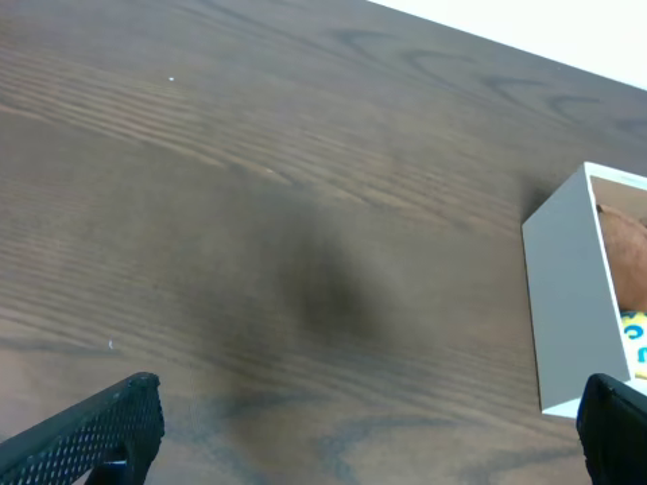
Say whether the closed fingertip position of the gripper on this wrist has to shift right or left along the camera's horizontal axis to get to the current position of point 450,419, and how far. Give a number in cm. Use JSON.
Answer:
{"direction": "right", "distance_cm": 8.9}

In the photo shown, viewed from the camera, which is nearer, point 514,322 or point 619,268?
point 619,268

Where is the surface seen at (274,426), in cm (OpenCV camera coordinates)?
(-3.3, 12.7, 30.6)

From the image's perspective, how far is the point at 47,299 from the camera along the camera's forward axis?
1.070ft

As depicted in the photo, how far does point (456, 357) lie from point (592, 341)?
103mm

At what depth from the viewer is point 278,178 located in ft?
1.360

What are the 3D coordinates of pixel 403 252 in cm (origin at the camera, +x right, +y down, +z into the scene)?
(7.4, 0.9, 39.6)

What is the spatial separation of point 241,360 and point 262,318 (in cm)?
3.5

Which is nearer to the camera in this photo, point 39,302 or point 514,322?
point 39,302

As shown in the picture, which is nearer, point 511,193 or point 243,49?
point 511,193

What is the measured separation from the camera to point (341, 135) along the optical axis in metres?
0.457

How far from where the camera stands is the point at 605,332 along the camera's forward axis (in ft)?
0.928

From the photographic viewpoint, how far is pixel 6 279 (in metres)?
0.329

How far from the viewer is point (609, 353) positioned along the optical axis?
275 mm

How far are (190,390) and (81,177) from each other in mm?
203

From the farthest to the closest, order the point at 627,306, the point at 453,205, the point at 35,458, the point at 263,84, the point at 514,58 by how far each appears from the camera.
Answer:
the point at 514,58 > the point at 263,84 > the point at 453,205 > the point at 627,306 > the point at 35,458

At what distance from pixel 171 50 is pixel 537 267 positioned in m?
0.433

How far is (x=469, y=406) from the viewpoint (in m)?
0.332

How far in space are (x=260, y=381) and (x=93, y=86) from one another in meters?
0.324

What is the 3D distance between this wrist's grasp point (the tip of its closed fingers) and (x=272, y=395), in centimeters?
23.7

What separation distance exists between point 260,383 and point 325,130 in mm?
262

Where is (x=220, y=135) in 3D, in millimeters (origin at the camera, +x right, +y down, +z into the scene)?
(-97, -103, 429)

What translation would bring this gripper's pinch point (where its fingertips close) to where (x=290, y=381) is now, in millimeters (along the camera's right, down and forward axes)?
(-31, 68, 228)

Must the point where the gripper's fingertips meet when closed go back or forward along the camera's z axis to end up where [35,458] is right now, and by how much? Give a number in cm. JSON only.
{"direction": "back", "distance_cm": 2.9}

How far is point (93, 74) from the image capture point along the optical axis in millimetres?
443

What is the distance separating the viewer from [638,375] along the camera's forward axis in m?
0.289

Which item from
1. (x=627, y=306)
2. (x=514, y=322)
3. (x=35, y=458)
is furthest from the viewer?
(x=514, y=322)
